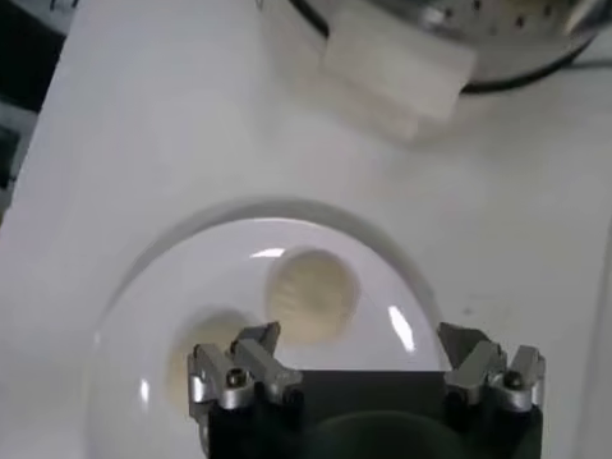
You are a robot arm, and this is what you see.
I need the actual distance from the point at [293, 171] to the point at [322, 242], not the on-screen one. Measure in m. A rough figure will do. 0.07 m
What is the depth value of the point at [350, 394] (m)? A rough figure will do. 0.15 m
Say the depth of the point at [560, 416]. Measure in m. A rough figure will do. 0.38 m
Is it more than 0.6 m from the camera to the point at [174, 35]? no
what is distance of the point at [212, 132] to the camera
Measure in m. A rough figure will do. 0.39 m
